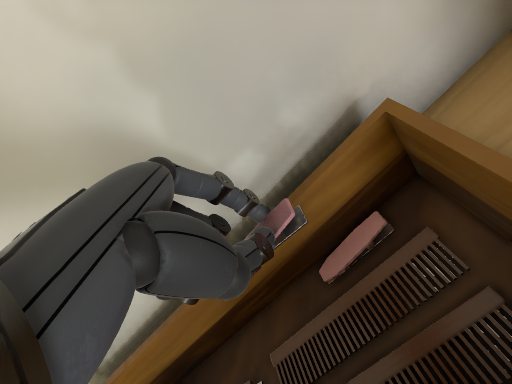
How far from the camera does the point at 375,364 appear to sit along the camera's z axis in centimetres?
16.7

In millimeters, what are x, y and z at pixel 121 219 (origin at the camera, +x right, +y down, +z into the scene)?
(-36, 7, 77)

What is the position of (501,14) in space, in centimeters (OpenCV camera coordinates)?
(17.5, -12.7, 20.4)

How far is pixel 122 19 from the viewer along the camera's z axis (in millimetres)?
150

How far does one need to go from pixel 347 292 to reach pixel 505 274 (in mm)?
87

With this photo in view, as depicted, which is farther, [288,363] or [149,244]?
[288,363]

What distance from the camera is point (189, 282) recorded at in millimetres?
84

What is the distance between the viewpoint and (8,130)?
166 millimetres

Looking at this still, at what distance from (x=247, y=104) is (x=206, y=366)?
242 mm

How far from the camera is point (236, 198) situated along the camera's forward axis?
0.155 metres

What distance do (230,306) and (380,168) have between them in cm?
16.5

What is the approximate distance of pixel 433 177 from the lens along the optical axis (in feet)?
0.606

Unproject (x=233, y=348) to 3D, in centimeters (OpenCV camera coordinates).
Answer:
(-2.0, 14.1, 25.7)

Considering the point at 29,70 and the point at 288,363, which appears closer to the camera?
the point at 29,70

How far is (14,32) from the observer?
0.142 meters

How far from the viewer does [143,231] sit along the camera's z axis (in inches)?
3.06

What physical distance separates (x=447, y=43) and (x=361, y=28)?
73mm

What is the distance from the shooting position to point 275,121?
0.677ft

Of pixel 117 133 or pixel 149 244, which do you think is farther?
pixel 117 133

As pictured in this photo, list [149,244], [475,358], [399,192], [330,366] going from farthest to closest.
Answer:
[399,192] > [330,366] > [475,358] > [149,244]

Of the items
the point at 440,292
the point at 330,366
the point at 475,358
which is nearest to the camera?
the point at 475,358

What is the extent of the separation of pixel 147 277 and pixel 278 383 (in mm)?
184

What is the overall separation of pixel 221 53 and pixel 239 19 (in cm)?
2.1
